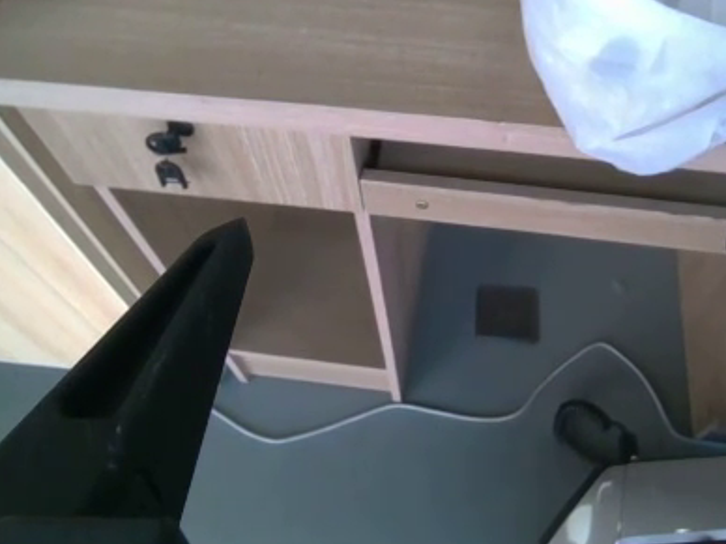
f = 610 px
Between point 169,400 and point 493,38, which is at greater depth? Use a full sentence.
Of point 169,400 and point 493,38, the camera is farther from point 493,38.

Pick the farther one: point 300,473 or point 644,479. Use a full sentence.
Of point 300,473 and point 644,479, the more distant from the viewpoint is point 300,473.

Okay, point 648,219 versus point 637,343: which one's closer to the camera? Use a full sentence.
In this photo, of point 648,219 and point 637,343, the one closer to the camera is point 648,219.

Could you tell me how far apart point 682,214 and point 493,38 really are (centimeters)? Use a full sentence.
Point 493,38 lies at a distance from point 682,214 of about 21.9 centimeters.

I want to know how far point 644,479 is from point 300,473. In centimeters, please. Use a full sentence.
Point 300,473 lies at a distance from point 644,479 of about 48.8 centimeters.

